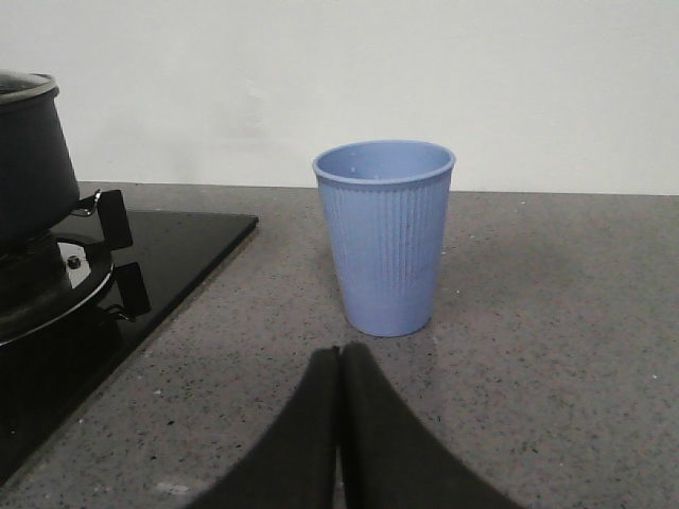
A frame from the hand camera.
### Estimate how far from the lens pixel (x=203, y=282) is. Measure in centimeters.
Roughly 39.9 centimeters.

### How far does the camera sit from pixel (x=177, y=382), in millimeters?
Roughly 295 millimeters.

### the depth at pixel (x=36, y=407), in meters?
Roughly 0.274 meters.

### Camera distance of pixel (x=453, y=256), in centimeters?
Roughly 41.2 centimeters.

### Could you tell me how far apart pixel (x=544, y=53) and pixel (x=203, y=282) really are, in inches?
Roughly 14.0 inches.

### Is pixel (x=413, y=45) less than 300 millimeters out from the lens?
No.

